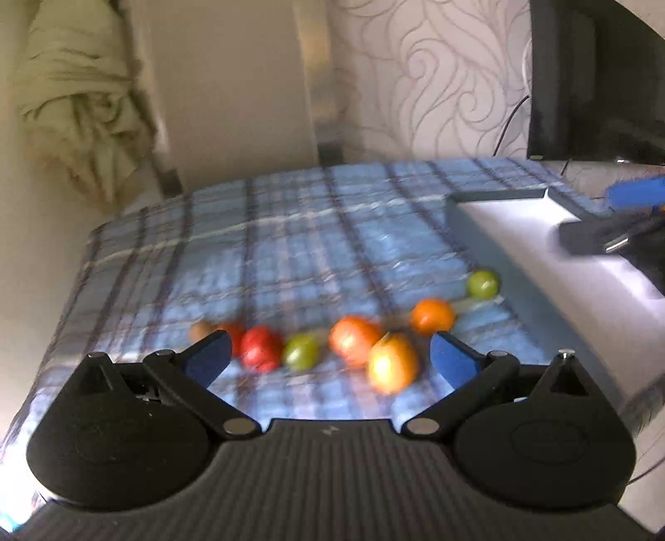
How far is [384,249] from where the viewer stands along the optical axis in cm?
34.3

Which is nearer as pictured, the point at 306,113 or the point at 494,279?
the point at 494,279

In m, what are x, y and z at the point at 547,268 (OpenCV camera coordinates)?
(0.231, 0.007, 0.275)

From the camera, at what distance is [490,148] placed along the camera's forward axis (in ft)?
2.187

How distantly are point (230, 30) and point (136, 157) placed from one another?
0.965 feet

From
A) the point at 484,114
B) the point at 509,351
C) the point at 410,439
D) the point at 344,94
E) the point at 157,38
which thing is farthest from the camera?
the point at 484,114

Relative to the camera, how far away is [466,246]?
32.6cm

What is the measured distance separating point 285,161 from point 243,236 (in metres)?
0.250

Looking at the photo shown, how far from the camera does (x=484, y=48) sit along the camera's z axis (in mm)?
520

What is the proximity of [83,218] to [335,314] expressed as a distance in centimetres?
51.9

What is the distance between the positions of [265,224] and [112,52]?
0.433m

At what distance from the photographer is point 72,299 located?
1.122 feet

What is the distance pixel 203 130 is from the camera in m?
0.527

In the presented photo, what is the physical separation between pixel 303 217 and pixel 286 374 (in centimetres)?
24.9

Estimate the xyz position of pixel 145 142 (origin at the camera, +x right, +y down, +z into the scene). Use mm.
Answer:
(-354, -225, 482)

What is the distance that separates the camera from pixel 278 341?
0.739 feet

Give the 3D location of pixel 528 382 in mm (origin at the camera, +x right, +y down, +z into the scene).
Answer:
(58, 36, 74)

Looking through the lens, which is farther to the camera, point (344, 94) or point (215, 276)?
point (344, 94)

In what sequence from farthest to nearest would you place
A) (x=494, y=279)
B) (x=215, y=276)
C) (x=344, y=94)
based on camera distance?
(x=344, y=94) → (x=215, y=276) → (x=494, y=279)

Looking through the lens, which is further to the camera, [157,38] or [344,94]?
[344,94]

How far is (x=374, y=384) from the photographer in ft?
0.630

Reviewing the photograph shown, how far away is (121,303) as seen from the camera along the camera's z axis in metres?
0.311

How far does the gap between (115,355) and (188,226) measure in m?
0.241
